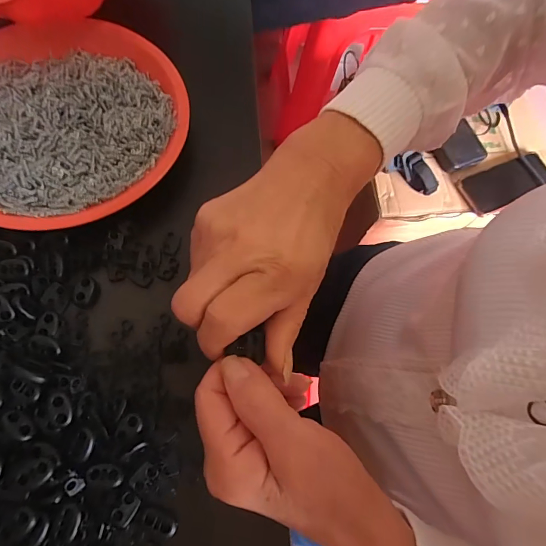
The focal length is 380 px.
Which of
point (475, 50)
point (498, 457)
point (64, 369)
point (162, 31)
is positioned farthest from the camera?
point (162, 31)

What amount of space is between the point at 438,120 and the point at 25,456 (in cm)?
32.9

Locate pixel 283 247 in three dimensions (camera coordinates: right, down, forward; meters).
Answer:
(0.004, -0.012, 0.191)

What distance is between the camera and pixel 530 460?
0.171m

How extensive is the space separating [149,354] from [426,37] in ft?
0.879

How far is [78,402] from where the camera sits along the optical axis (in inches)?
9.09

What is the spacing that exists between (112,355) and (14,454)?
76 mm

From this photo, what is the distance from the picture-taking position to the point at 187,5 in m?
0.419

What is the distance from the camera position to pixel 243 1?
43.4 cm

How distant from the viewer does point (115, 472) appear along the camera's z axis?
0.217 meters

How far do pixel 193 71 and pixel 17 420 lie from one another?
0.396 metres

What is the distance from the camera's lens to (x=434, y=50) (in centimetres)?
24.8

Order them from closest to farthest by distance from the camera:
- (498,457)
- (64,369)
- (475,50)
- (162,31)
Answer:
1. (498,457)
2. (64,369)
3. (475,50)
4. (162,31)

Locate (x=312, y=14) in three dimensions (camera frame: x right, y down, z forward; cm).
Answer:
(7.8, -53.3, 82.5)

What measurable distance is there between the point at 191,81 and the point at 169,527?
0.438 m

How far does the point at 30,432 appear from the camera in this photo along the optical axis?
0.709ft

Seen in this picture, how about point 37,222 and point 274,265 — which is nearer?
point 274,265

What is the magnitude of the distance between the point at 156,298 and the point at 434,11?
0.860 ft

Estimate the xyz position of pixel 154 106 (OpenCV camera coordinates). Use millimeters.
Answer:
(-94, -129, 300)

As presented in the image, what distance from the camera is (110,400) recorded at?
0.760ft

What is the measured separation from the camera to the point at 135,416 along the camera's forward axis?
233 millimetres

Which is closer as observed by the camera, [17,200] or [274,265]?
[274,265]

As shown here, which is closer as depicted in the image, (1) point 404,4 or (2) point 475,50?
(2) point 475,50
